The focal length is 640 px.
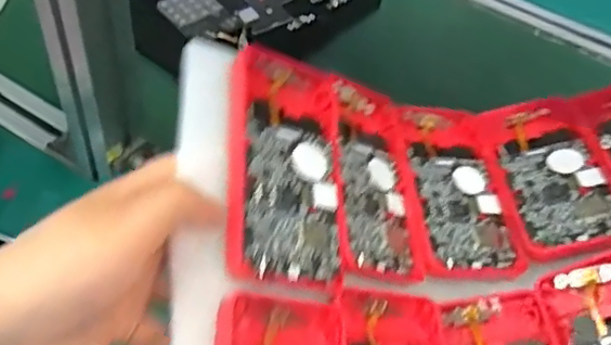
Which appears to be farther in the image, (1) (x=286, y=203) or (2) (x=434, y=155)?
(2) (x=434, y=155)

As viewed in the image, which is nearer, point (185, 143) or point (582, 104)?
point (185, 143)

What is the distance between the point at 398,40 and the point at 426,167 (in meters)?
0.416

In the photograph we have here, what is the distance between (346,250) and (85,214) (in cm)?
12.7

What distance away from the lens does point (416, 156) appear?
15.85 inches

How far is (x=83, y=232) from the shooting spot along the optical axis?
0.845ft

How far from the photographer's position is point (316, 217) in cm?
31.6

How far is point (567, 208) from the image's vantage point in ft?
1.216

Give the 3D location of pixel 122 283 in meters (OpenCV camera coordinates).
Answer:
(-0.074, 0.045, 0.258)

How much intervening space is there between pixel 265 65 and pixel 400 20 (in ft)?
1.550

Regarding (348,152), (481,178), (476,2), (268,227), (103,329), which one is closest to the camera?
(103,329)

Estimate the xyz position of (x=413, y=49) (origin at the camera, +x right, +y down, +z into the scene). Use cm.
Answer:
(13.2, -15.0, 77.6)

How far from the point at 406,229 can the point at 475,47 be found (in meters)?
0.441

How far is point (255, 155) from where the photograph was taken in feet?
1.018

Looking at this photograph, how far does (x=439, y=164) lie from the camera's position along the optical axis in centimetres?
40.2

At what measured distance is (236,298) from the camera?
0.863ft

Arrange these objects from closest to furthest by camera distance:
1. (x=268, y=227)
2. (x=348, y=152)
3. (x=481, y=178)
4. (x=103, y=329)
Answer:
(x=103, y=329)
(x=268, y=227)
(x=348, y=152)
(x=481, y=178)

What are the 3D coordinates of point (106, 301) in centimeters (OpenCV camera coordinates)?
(-7.9, 5.1, 25.3)

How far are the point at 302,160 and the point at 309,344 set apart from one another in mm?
93

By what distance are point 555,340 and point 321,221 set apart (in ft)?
0.435

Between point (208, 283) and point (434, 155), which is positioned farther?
point (434, 155)

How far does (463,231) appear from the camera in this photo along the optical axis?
0.372m

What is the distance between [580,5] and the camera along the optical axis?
1.114 metres
